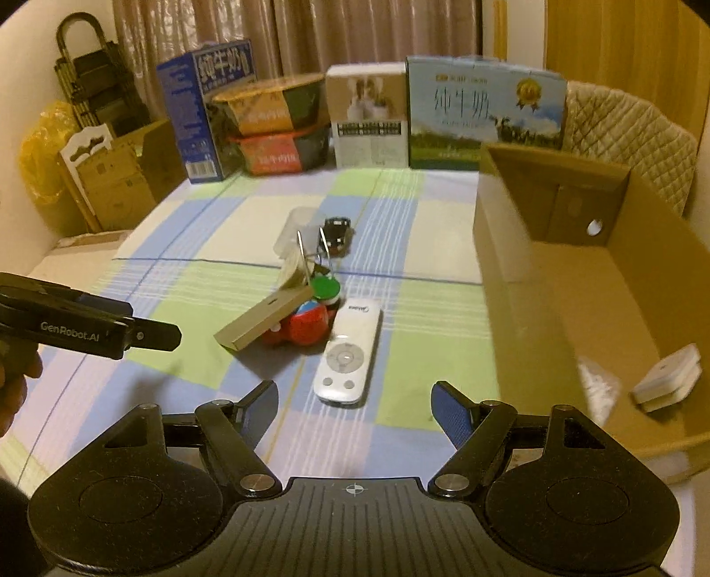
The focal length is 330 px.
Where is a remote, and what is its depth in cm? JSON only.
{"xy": [341, 375], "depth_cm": 27.0}
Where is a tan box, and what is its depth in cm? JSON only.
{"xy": [127, 179], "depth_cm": 98.2}
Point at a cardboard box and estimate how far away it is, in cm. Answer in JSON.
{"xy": [195, 75], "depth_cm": 43.5}
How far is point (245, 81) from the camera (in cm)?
57.5
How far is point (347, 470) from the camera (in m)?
0.23
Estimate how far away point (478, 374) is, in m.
0.27
